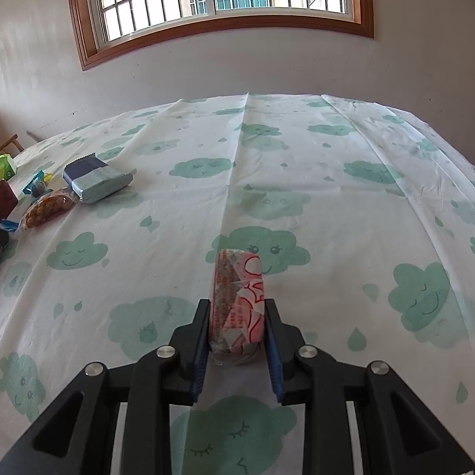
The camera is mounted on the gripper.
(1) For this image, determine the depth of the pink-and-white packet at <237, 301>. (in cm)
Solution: 10.1
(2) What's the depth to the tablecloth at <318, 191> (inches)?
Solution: 7.9
